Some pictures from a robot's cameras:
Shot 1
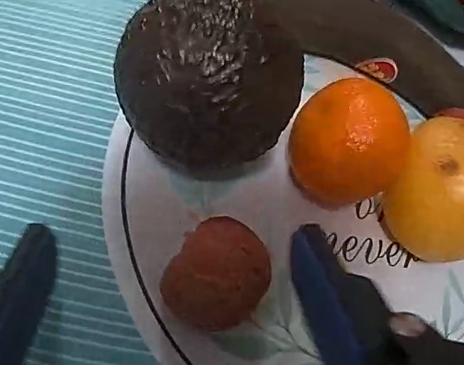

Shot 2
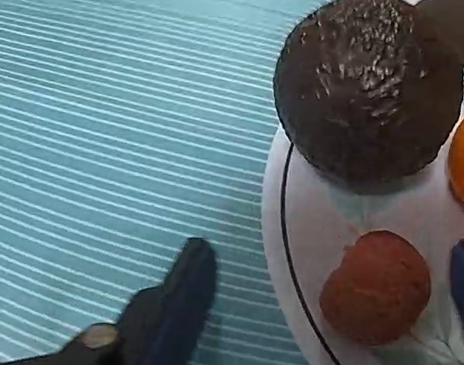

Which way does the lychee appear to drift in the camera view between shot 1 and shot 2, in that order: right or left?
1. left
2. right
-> 2. right
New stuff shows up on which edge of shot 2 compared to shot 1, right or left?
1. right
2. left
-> 2. left
